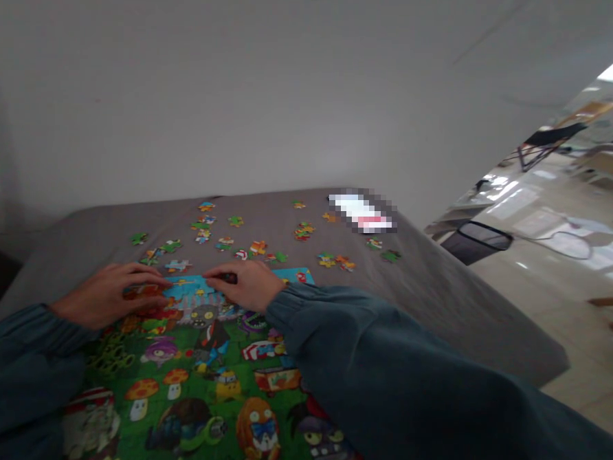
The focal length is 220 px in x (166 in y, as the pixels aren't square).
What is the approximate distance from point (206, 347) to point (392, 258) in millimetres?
346

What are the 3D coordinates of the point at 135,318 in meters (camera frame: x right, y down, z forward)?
(-0.214, 0.150, 0.241)

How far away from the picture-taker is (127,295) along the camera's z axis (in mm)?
266

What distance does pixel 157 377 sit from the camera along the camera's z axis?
0.663ft

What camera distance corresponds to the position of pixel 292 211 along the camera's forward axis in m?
0.488

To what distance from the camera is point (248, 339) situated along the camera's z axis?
0.846 feet

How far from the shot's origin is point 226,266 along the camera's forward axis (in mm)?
276

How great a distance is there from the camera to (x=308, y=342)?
226 mm

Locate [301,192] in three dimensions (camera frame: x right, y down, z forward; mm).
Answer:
(-17, -127, 570)

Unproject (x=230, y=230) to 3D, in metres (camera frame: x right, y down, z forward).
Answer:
(-0.145, 0.000, 0.403)

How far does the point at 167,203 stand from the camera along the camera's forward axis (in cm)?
42.4

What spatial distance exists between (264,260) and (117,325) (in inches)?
8.96

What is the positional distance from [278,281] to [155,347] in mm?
172

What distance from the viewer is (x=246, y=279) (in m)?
0.261

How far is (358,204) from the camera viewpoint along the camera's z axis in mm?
547

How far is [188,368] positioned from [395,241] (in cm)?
42.0

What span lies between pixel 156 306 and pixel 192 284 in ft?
0.185

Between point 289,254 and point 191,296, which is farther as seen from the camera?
point 289,254

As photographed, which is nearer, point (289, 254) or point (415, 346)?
point (415, 346)

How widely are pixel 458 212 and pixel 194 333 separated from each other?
1.487 metres

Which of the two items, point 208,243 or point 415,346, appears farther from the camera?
point 208,243
